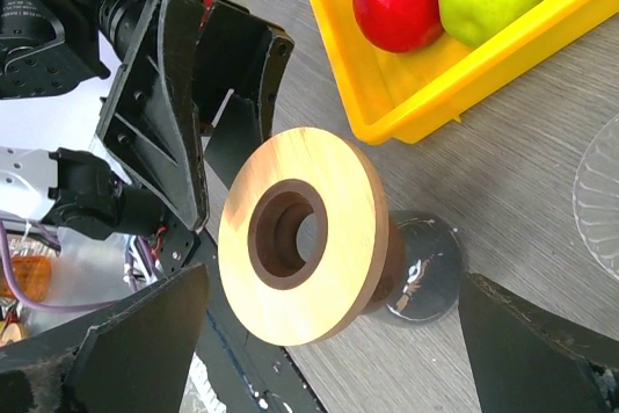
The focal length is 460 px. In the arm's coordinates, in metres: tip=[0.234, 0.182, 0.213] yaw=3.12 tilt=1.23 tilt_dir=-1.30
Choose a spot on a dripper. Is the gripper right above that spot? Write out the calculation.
Dripper: at (357, 226)
Spot straight below the gripper: (524, 311)
Gap right in the picture ≈ -0.031 m
Gap up in the picture ≈ 0.034 m
Picture right, in the arm's axes = (cos(yaw), sin(yaw)) = (cos(3.12), sin(3.12)) = (-1.000, 0.022)
Picture up, in the arm's axes = (-sin(yaw), cos(yaw)) = (-0.022, -1.000)
Move = gap right * picture right + gap up * picture up = -0.031 * (-1.000, 0.022) + 0.034 * (-0.022, -1.000) = (0.030, -0.035) m
Goal = tip + move = (0.234, 0.182) + (0.030, -0.035) = (0.264, 0.147) m
Length of the move = sqrt(0.030^2 + (-0.035)^2) = 0.046 m
Lined up (within 0.02 m)? 0.046 >= 0.02, so no
